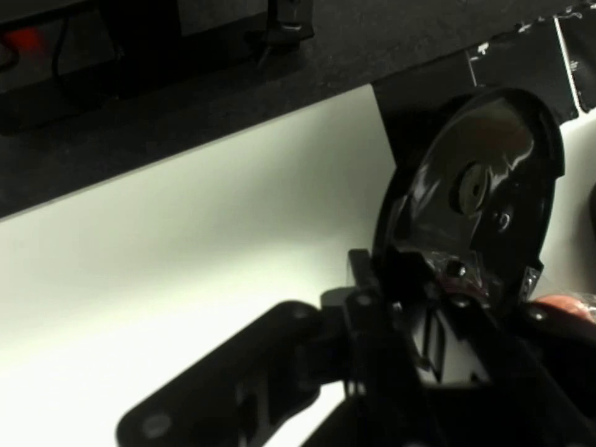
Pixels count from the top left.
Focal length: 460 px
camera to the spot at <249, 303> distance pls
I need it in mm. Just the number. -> 206
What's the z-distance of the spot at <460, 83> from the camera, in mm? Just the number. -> 213
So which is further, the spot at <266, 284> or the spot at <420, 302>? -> spot at <266, 284>
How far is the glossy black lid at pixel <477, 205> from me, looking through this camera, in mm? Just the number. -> 199
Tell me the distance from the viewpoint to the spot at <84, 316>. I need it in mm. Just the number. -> 192
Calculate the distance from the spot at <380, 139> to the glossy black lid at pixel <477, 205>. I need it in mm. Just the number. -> 52
